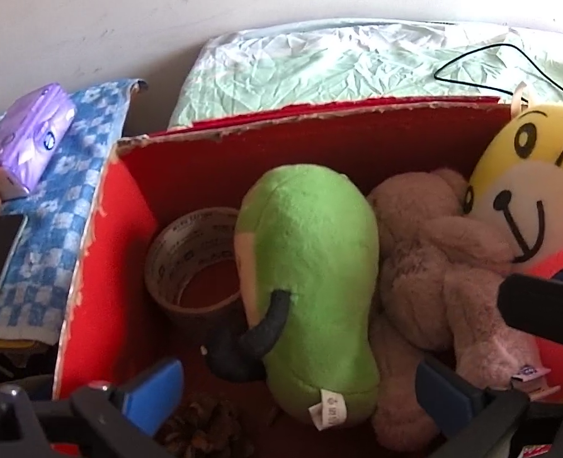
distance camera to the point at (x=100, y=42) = 23 in
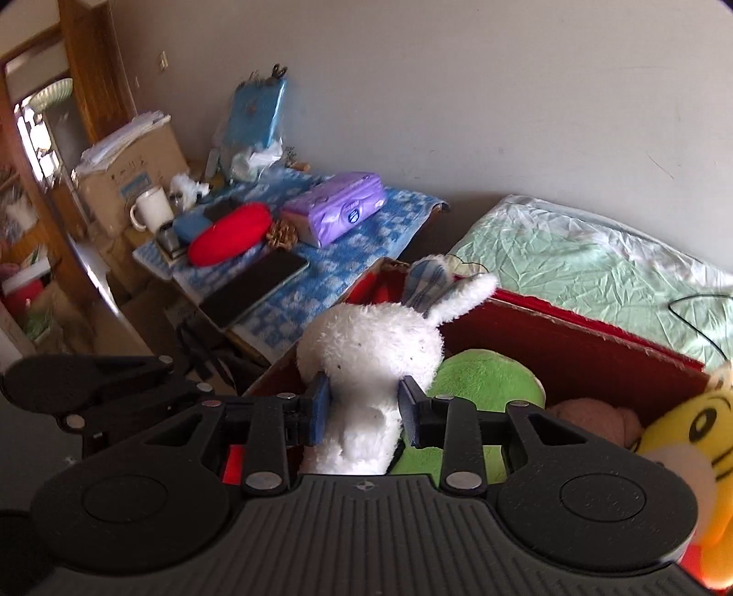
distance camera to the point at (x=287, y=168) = 33 in
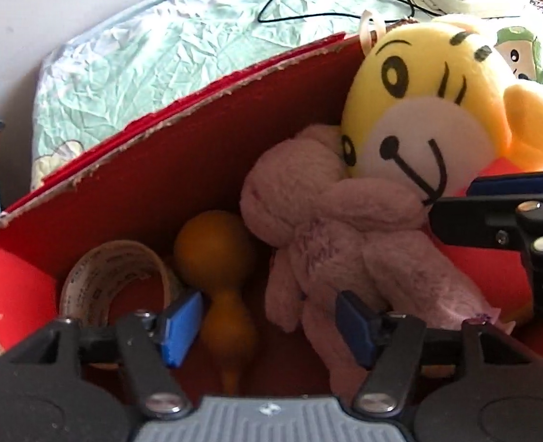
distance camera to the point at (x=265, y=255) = 9 in
